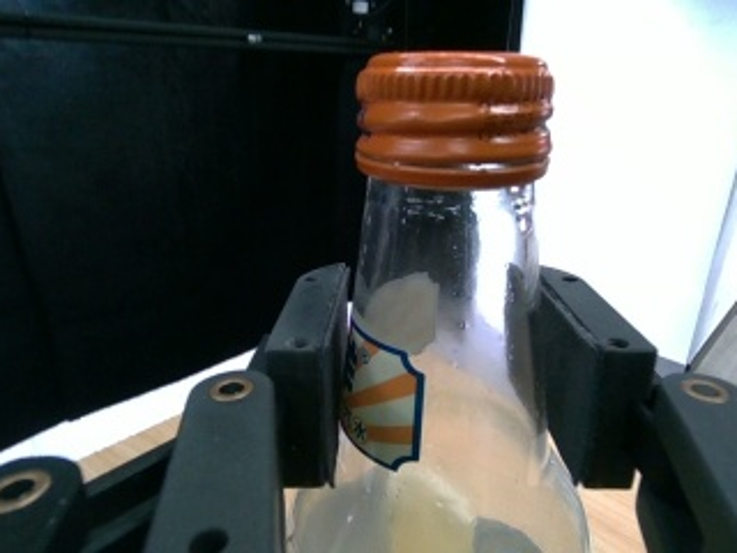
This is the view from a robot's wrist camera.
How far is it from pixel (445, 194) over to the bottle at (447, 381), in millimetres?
Estimated: 28mm.
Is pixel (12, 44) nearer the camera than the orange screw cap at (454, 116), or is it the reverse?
The orange screw cap at (454, 116) sits closer.
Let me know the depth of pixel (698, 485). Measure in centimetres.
Close to 5.6cm.
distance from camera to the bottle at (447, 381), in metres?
I'd estimate 0.077m.
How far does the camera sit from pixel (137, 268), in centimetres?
Approximately 126.5cm.
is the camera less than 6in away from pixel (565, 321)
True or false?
True
